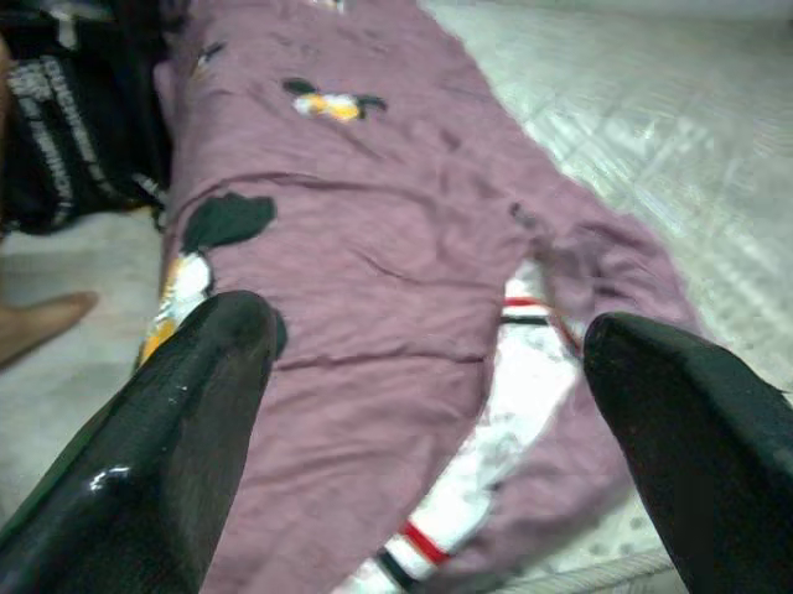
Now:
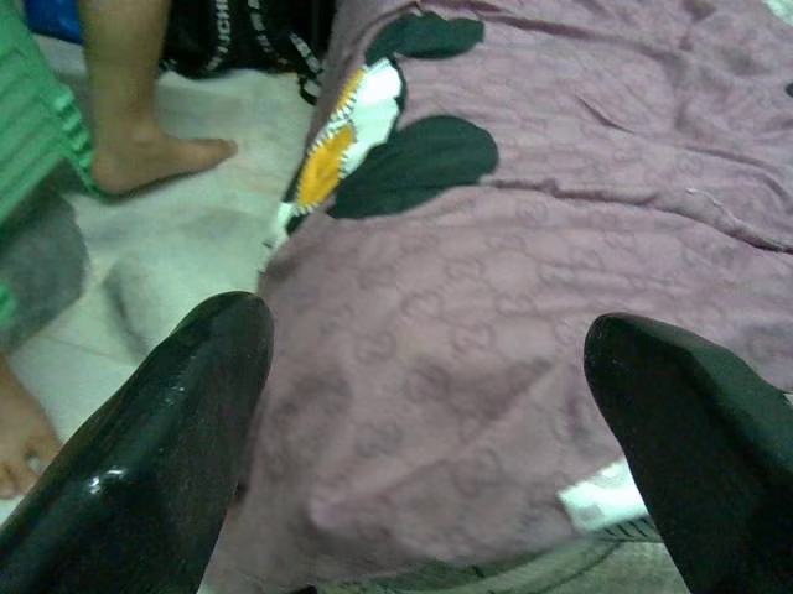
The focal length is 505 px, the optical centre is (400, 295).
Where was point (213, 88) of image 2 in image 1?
[63, 243]
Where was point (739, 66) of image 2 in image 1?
[480, 191]
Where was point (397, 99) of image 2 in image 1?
[206, 290]
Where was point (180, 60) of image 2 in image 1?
[22, 221]
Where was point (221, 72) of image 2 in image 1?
[70, 221]
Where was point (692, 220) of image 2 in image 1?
[433, 359]
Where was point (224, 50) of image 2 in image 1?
[68, 204]
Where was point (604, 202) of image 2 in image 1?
[366, 361]
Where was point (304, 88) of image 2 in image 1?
[158, 222]
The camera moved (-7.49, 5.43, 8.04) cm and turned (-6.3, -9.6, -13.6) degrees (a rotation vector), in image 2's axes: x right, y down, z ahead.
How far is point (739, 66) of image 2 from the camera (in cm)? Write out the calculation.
In image 1: (480, 191)
Lens distortion: small
Corrected for the turn = (480, 191) rotated by (6.3, 9.6, 13.6) degrees = (604, 160)
Shift in x = 604 - 739 = -135 px
Pixels from centre = 604 - 400 = 204 px
Depth = (focal length · move right - pixels from centre · move ahead) / shift = (505 · (-7.49) - 204 · 8.04) / (-135) = (-3782.45 - 1640.16) / (-135) = -5422.61 / (-135) = 40.2 cm
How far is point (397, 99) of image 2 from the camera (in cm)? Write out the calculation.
In image 1: (206, 290)
Lens distortion: small
Corrected for the turn = (206, 290) rotated by (6.3, 9.6, 13.6) degrees = (308, 202)
Shift in y = 202 - 99 = 103 px
Pixels from centre = 202 - 295 = -93 px
Depth = (focal length · move down - pixels from centre · move ahead) / shift = (505 · 5.43 - (-93) · 8.04) / 103 = (2742.15 - (-747.72)) / 103 = 3489.87 / 103 = 33.9 cm
